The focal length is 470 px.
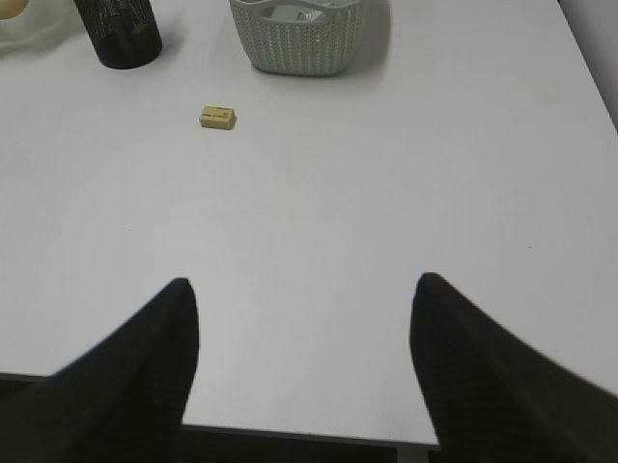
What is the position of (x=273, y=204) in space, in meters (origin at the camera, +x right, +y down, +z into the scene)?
(-0.034, -0.008, 0.419)

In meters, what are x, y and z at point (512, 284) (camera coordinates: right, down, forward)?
(0.152, 0.053, 0.362)

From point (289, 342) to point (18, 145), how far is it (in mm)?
352

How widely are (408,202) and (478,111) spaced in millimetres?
148

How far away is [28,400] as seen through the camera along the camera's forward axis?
0.229 ft

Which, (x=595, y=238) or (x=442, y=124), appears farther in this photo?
(x=442, y=124)

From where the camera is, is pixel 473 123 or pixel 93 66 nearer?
pixel 473 123

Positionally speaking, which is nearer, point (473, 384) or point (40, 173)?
point (473, 384)

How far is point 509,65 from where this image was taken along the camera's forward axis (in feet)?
1.752

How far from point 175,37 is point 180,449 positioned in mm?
478

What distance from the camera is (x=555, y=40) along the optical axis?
0.561 m

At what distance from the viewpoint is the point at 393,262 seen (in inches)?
14.83

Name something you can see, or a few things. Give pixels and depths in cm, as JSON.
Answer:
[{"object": "basket", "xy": [304, 43], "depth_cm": 49.4}]

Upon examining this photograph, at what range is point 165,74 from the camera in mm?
548

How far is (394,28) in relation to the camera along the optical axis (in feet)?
1.938

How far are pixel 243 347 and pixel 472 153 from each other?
27.6cm

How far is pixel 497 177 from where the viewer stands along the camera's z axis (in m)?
0.430

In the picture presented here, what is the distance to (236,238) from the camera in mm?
397
